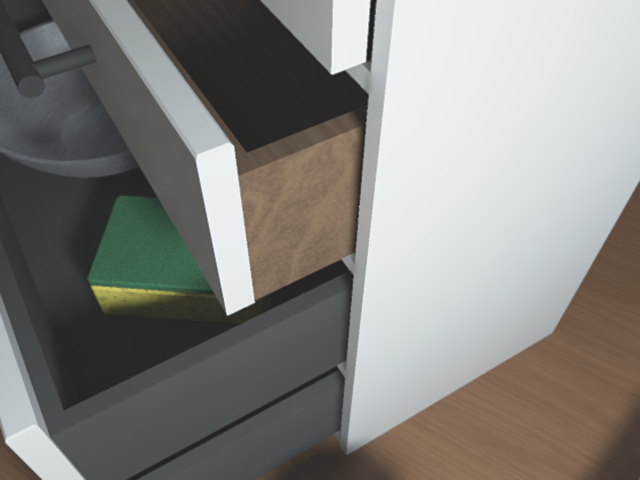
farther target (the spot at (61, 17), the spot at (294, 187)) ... spot at (61, 17)
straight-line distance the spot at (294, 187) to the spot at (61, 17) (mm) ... 197
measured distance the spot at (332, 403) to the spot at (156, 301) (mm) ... 123
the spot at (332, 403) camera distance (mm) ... 390
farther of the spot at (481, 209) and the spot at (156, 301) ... spot at (156, 301)
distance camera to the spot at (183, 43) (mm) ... 365
